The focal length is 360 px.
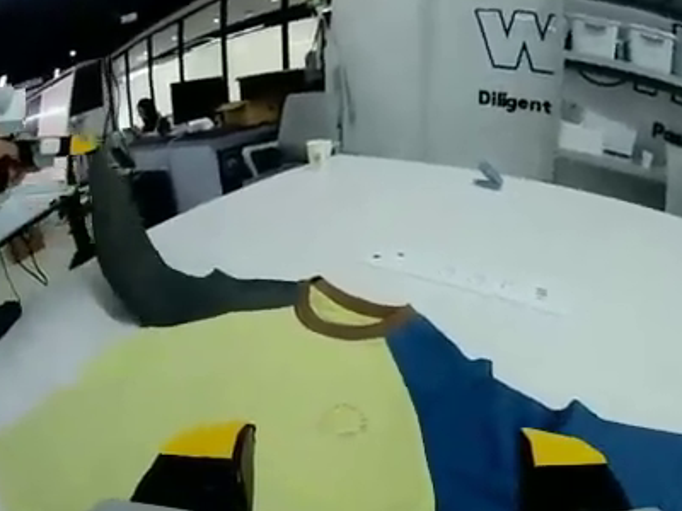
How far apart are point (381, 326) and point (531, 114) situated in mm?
2422

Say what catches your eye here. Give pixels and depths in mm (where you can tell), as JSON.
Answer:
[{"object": "dark grey sleeve", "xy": [138, 268], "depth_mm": 413}, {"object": "white table", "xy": [626, 285], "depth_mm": 395}, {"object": "blue sleeve", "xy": [660, 470]}, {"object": "brown collar", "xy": [343, 310], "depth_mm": 386}]

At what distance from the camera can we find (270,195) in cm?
81.0

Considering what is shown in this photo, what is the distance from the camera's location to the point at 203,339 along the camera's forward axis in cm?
35.5

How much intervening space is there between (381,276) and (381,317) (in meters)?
0.099

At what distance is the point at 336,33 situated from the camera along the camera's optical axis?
2313mm

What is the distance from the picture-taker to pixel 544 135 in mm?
2130

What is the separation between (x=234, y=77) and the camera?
3.884m

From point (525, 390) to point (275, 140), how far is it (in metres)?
2.378

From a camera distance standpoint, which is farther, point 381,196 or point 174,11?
point 174,11

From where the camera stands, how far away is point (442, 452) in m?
0.226

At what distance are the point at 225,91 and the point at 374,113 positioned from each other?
1388mm

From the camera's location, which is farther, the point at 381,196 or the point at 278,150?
the point at 278,150

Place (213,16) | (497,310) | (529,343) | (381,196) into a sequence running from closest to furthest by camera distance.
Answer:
(529,343), (497,310), (381,196), (213,16)

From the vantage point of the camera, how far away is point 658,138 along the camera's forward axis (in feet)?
5.355

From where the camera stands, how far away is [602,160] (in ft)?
4.940

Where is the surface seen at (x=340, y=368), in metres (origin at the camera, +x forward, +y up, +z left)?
(0.313, -0.102, 0.002)

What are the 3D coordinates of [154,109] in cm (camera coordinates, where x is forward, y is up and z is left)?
(305.1, 145.1, 188.4)
